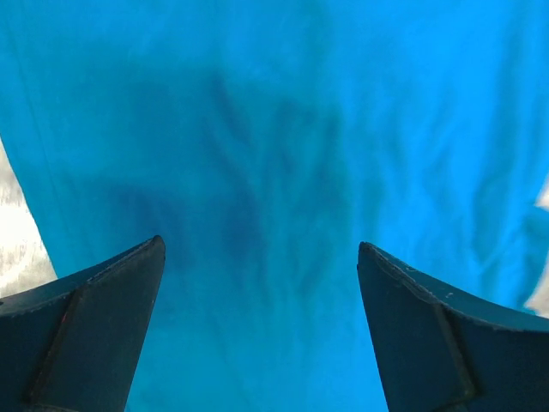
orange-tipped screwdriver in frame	no
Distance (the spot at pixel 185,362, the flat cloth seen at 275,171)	13.0 cm
